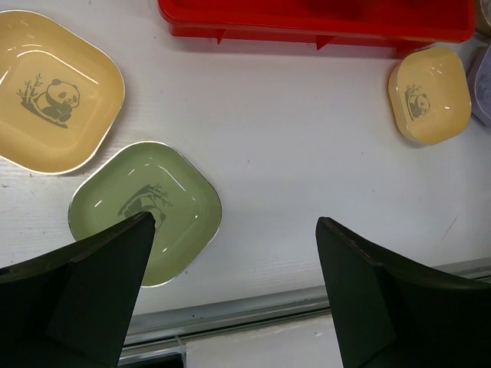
Facing the lens head-on, would the green plate at (147,176) be off to your right or left? Right
If the centre marker had to be moved to sit on the beige plate at (62,87), should the marker go left or right? Left
